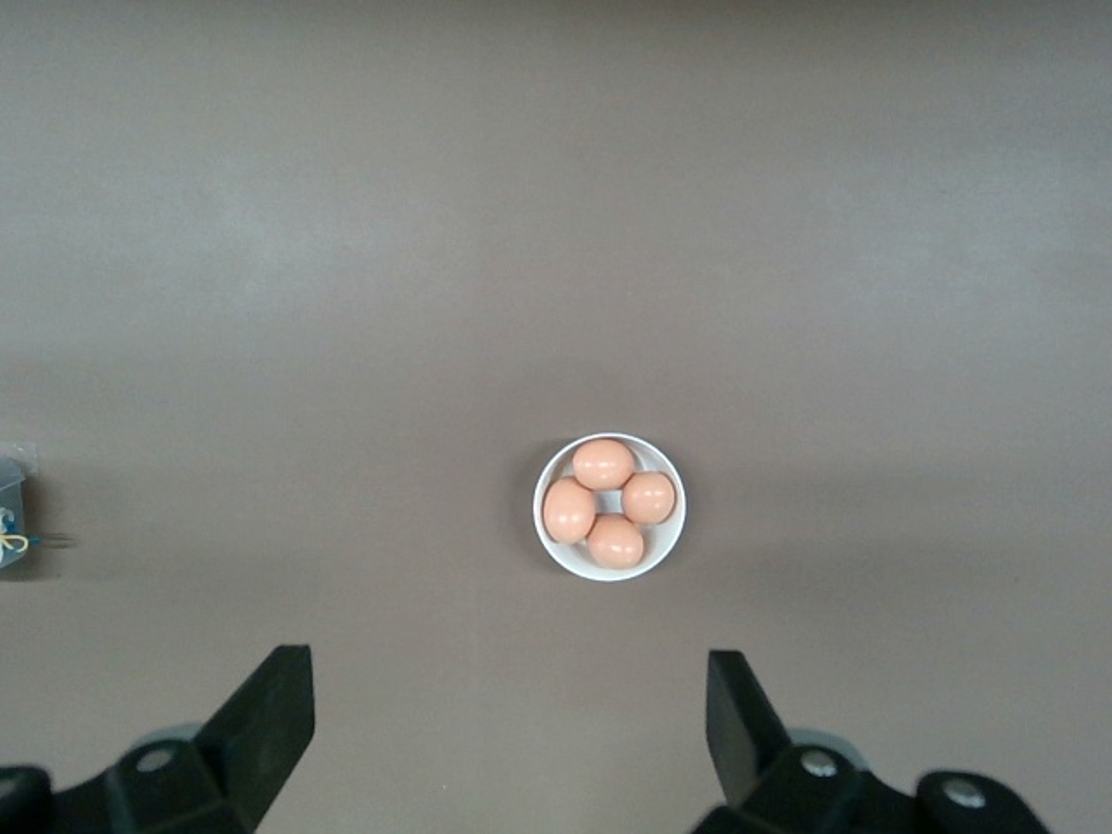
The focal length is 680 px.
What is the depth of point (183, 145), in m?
0.532
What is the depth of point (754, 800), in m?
0.097
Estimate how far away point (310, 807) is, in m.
0.620
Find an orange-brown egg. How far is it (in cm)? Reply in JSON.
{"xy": [615, 542], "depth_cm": 53.7}
